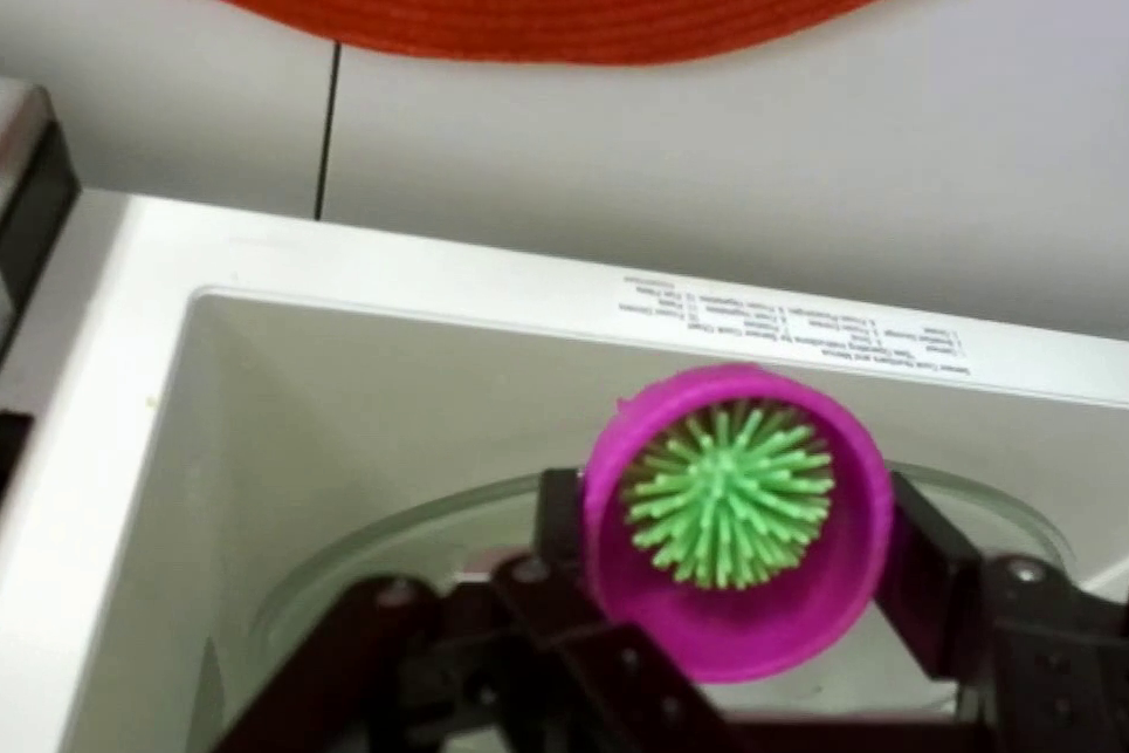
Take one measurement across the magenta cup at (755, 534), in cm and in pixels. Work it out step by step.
True size ≈ 5.8 cm
Endpoints: (609, 423), (861, 614)
Size in pixels = √((861 − 609)² + (614 − 423)²) = 316 px
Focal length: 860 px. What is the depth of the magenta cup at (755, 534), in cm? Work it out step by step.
Distance from the camera = focal length × true size ÷ size in pixels = 860 × 5.8 ÷ 316 = 15.8 cm
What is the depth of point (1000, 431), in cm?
30.3
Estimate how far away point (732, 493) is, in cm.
15.8
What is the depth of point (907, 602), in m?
0.145
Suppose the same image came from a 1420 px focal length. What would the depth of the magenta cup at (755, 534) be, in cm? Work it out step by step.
Distance from the camera = focal length × true size ÷ size in pixels = 1420 × 5.8 ÷ 316 = 26.1 cm
